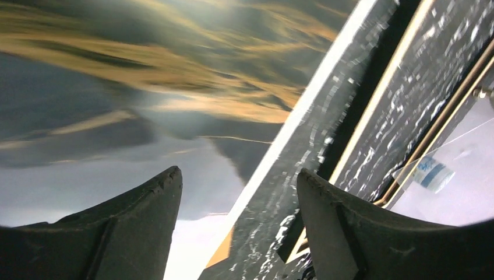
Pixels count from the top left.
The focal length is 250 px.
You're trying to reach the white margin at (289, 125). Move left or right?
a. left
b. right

b

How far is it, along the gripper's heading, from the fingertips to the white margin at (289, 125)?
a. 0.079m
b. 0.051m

a

